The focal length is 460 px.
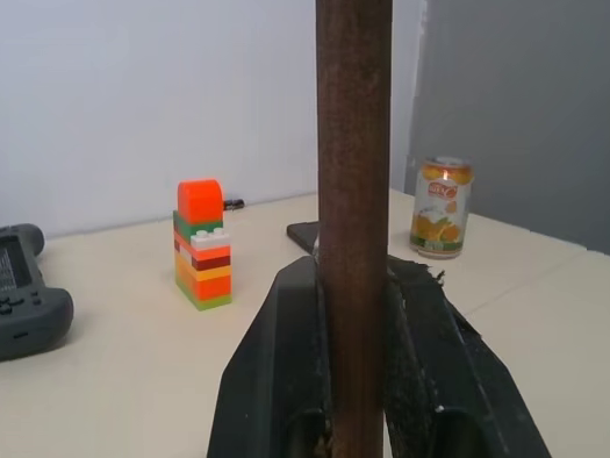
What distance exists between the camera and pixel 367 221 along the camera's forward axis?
0.079m

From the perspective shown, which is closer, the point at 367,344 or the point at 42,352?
the point at 367,344

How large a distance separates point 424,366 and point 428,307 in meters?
0.013

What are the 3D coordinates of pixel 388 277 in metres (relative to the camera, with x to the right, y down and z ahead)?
(0.015, 0.009, 0.082)

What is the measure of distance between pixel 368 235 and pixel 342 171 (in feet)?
0.039

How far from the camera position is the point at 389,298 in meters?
0.080

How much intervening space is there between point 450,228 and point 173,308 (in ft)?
1.013

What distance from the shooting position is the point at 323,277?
0.082m

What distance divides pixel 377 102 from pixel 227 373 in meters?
0.049

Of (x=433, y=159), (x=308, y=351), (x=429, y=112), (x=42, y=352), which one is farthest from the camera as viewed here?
(x=429, y=112)

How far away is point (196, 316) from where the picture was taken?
386mm

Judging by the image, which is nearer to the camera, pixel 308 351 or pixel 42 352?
pixel 308 351

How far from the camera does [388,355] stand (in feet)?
0.263

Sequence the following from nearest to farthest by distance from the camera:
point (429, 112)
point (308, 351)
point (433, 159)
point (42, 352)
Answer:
point (308, 351) → point (42, 352) → point (433, 159) → point (429, 112)

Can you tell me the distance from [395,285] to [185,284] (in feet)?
1.174

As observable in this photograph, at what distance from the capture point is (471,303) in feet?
1.424

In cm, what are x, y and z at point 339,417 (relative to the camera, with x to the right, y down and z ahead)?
(0.7, 3.5, 8.6)

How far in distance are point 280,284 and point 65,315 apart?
304 mm

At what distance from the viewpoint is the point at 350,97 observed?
0.245 ft

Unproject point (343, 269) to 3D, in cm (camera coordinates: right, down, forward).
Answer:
(0.7, 0.7, 8.0)

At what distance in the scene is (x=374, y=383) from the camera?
8.4cm

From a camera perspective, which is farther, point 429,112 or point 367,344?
point 429,112

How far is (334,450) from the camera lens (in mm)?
88
